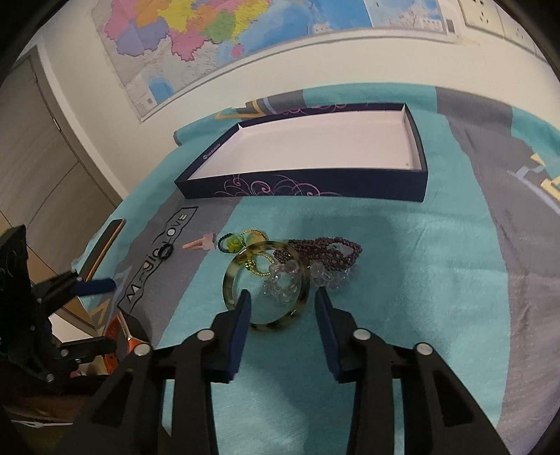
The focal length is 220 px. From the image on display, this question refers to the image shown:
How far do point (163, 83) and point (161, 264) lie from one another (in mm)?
571

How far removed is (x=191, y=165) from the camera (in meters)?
0.287

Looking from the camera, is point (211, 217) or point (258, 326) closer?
point (258, 326)

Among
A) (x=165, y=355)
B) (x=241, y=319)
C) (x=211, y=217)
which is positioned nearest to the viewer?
(x=165, y=355)

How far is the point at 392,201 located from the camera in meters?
0.161

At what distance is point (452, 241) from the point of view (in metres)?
0.119

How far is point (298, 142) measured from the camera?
278mm

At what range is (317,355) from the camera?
110mm

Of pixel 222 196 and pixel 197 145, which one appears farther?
pixel 197 145

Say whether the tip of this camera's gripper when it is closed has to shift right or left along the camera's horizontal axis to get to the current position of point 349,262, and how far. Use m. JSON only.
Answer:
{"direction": "right", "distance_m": 0.040}

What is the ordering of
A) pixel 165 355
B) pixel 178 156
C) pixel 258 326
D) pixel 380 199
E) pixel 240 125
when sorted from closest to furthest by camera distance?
pixel 165 355 → pixel 258 326 → pixel 380 199 → pixel 240 125 → pixel 178 156

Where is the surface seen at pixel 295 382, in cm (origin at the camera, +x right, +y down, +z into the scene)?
(0.8, 8.0, 10.4)

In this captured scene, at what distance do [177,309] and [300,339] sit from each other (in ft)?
0.366

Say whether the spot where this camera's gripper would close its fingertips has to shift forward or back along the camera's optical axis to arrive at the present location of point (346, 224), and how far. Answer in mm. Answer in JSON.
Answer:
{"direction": "forward", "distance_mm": 35}

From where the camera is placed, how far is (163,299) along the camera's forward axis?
178 mm

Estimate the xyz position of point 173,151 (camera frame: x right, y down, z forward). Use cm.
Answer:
(-31.8, -26.8, 53.6)

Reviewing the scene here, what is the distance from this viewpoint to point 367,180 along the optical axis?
158 mm

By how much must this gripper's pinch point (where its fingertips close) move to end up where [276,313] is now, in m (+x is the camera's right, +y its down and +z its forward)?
(-0.004, 0.010, 0.008)

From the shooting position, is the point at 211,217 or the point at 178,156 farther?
the point at 178,156

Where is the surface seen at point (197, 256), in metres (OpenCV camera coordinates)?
(-0.083, 0.014, 0.200)

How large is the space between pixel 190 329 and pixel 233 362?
0.099m

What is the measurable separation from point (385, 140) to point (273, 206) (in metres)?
0.166

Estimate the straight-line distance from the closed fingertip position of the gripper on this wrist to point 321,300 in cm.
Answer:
3.1

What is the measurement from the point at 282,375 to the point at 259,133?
1.207 feet

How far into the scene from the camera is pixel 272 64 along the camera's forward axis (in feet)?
1.066

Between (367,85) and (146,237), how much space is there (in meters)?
0.442

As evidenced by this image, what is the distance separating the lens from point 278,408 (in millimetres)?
96
